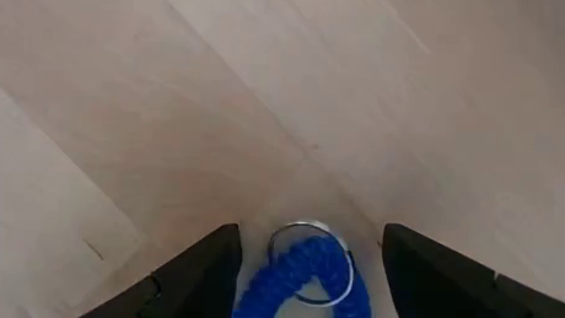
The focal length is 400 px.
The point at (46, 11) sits 10 centimeters from the camera.
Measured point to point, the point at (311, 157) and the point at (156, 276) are 5 centimeters apart.
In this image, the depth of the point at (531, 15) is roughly 12 centimeters.
